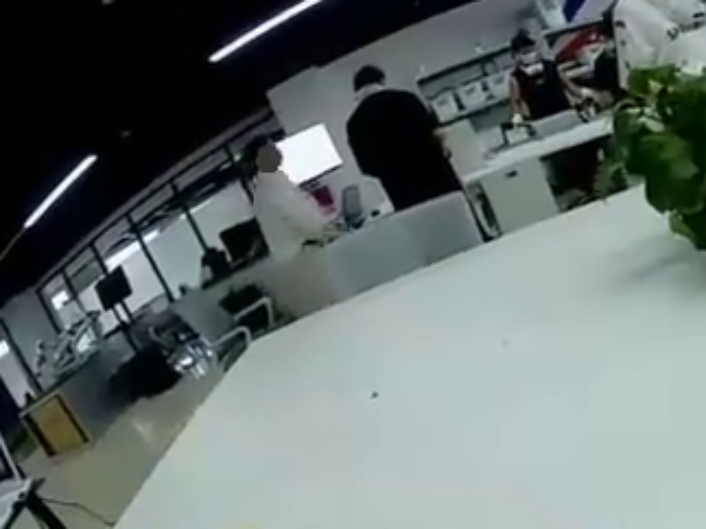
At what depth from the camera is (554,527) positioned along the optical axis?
11.38 inches

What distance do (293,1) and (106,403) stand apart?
424.0 centimetres

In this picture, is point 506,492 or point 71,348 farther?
point 71,348

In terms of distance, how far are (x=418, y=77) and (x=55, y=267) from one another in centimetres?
492.3

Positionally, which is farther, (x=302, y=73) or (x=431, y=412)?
(x=302, y=73)

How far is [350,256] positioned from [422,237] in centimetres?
20.7

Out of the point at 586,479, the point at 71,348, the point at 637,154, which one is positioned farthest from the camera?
the point at 71,348

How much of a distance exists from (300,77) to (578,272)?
4.696 m

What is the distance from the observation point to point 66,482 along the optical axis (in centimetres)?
298.3

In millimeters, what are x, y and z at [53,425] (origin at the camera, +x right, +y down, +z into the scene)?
(-3108, 1497, 3768)

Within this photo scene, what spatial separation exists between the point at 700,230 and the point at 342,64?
188.27 inches

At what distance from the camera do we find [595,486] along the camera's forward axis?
0.999 ft

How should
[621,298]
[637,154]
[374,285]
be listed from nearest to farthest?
1. [637,154]
2. [621,298]
3. [374,285]

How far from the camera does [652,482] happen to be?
275 mm

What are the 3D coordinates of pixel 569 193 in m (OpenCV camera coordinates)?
(1.592, -0.569, 3.146)

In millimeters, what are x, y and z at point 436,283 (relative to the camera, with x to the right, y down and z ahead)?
(179, 39, 984)

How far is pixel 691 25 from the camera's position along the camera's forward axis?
0.915m

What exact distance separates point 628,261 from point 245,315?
2533 millimetres

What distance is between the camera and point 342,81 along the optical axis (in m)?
4.762

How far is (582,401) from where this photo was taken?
0.413m

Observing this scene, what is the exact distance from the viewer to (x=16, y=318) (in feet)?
15.593

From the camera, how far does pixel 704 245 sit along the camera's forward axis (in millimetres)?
475

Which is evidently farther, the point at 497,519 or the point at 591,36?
the point at 591,36
